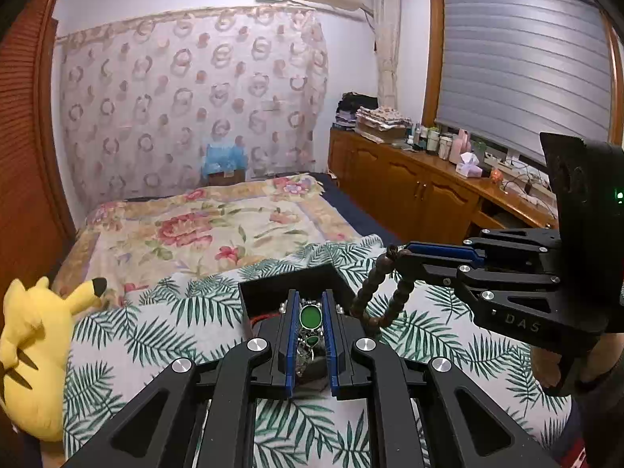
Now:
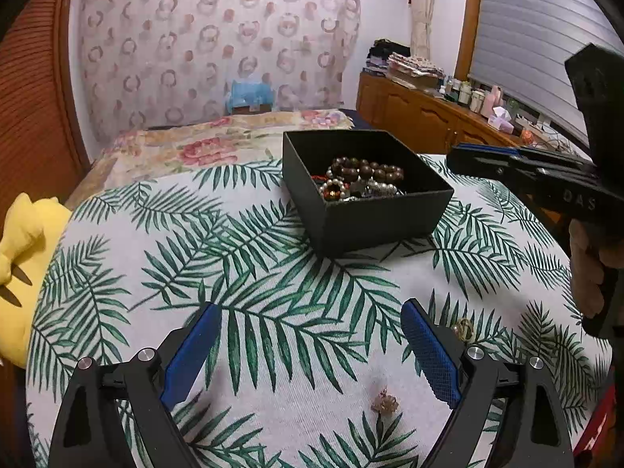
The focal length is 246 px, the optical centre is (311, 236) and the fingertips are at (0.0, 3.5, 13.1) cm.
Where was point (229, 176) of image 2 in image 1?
[199, 311]
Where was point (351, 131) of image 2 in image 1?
[299, 271]
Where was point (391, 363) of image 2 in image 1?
[324, 464]
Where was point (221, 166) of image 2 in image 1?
[192, 294]
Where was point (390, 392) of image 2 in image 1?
out of view
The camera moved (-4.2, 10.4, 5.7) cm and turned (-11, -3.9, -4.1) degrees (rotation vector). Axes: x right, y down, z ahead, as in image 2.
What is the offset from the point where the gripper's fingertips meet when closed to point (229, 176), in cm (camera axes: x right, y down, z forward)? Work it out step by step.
In image 1: (199, 311)
Lens distortion: too large to triangulate
Depth by eye: about 27.4 cm
Right of the camera: about -9.7 cm
Down from the camera: about -7.1 cm
Offset = (right, down, depth) - fingertips = (-9.7, -7.1, 27.4) - (0.0, 3.5, 13.1) = (-9.7, -10.6, 14.3) cm
Would the fingertips close on that exact spot? no
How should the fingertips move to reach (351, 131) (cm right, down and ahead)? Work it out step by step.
In image 1: (299, 271)
Lens distortion: too large to triangulate
Depth by eye: about 26.0 cm
Right of the camera: about 4.6 cm
Down from the camera: about -11.9 cm
Offset = (right, down, depth) - fingertips = (4.6, -11.9, 26.0) - (0.0, 3.5, 13.1) = (4.6, -15.4, 12.9) cm
Would the fingertips close on that exact spot? no
